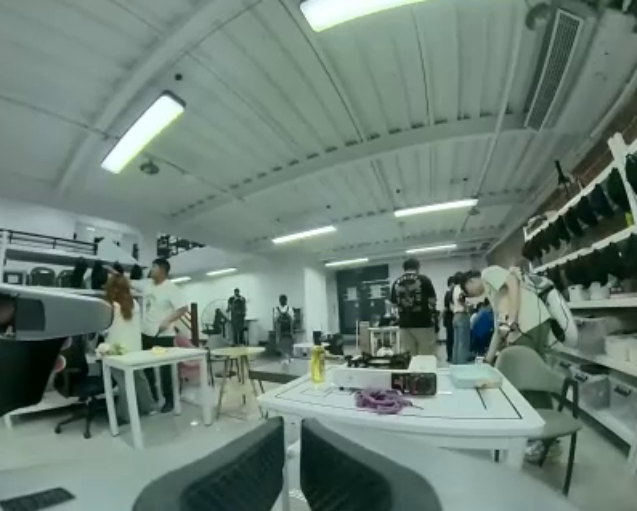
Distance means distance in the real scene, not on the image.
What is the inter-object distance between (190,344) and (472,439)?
163.60 inches

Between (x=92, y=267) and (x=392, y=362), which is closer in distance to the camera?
(x=392, y=362)

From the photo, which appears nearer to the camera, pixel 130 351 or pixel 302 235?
pixel 130 351

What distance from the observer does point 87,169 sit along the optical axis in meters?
2.25

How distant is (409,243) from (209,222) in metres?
4.26

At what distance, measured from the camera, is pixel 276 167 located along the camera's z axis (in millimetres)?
3131

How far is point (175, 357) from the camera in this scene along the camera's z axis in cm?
174.7

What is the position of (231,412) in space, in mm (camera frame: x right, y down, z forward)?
(-971, 1762, 2278)

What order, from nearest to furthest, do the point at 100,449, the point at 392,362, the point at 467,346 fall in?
the point at 392,362, the point at 100,449, the point at 467,346

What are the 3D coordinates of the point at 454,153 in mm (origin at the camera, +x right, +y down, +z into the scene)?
(1764, -1357, 2950)

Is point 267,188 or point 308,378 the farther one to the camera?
point 267,188

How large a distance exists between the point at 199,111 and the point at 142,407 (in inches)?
123.85

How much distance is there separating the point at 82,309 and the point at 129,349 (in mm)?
2600

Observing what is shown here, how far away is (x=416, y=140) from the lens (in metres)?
2.48

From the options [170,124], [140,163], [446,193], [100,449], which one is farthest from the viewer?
[446,193]

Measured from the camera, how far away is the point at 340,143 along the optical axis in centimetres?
278.9

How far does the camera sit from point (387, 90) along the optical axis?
81.21 inches

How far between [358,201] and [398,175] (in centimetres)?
93.2

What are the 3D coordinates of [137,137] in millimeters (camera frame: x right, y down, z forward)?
(-1474, -1057, 1671)

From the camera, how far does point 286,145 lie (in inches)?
107.14

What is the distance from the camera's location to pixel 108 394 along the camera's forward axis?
1470 mm

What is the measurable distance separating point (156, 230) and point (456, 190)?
5.16 metres

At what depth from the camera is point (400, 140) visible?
2555mm
